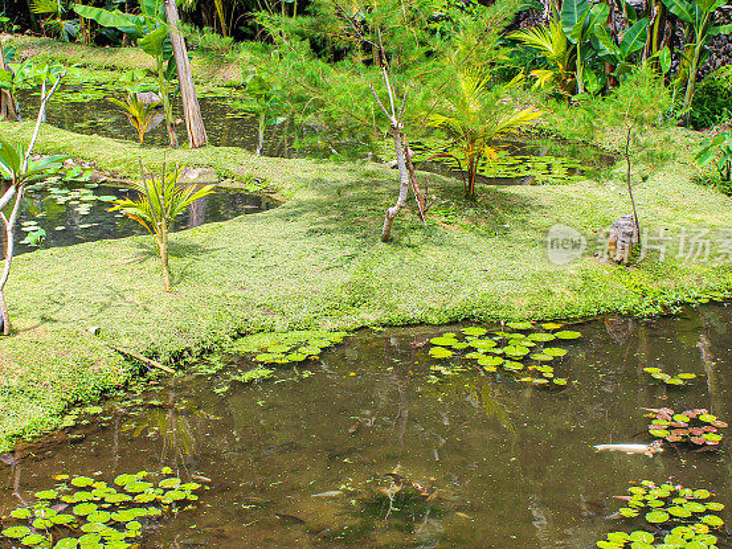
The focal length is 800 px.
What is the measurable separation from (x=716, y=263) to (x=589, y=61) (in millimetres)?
4961

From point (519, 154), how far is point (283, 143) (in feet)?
8.12

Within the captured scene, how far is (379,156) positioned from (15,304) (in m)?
4.31

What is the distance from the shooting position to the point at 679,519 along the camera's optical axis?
2927mm

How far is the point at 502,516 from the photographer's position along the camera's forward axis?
2.94 metres

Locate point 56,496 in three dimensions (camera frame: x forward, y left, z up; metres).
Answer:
(2.95, 1.15, -0.83)

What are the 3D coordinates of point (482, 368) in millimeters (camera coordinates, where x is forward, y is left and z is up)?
(4060, -575, -465)

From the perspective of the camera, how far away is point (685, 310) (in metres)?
4.79

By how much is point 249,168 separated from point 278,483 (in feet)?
14.6

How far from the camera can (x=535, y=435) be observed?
349 cm

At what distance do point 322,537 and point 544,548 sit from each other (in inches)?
29.5

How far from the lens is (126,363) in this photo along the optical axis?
12.9 ft

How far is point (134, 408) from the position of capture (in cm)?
364

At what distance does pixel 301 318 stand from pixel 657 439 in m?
1.96

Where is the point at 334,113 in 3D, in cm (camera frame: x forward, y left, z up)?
(512, 20, 104)

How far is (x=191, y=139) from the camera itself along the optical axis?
25.1ft

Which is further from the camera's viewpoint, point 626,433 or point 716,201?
point 716,201

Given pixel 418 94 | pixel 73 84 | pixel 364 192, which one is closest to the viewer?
pixel 418 94

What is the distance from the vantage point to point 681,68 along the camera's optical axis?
28.4 feet

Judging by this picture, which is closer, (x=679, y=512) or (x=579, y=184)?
(x=679, y=512)

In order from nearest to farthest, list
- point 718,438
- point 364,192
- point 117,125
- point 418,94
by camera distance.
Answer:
point 718,438
point 418,94
point 364,192
point 117,125

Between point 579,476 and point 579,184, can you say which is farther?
point 579,184

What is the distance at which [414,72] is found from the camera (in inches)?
207
